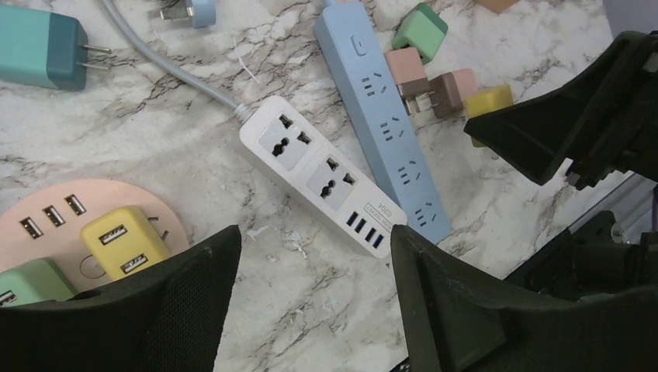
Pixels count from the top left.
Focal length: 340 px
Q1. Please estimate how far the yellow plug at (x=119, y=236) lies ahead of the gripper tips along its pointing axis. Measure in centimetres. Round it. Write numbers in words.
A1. One centimetre

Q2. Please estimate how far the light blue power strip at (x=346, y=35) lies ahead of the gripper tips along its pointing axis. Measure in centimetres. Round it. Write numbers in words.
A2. Twenty centimetres

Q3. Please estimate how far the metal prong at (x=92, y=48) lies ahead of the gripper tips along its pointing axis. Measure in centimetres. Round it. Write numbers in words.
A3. Thirteen centimetres

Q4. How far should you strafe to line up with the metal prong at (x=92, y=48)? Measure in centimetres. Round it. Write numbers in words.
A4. Fifteen centimetres left

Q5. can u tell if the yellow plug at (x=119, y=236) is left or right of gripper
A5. Left

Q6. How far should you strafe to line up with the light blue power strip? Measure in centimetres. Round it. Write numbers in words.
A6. Two centimetres right

